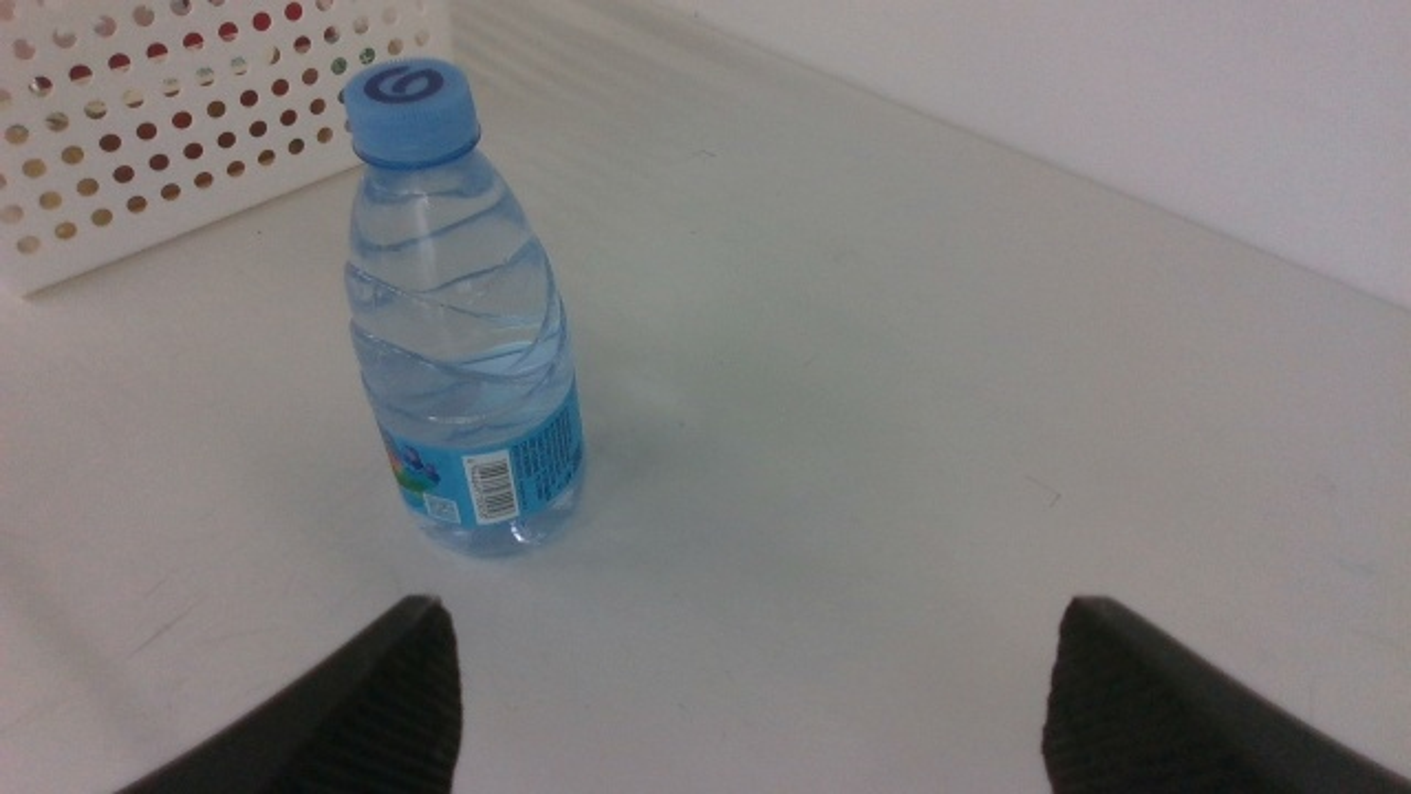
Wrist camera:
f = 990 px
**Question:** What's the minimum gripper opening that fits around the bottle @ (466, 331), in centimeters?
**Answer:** I'd put it at 6.0 cm.

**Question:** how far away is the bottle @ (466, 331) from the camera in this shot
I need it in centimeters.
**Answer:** It's about 28.2 cm away.

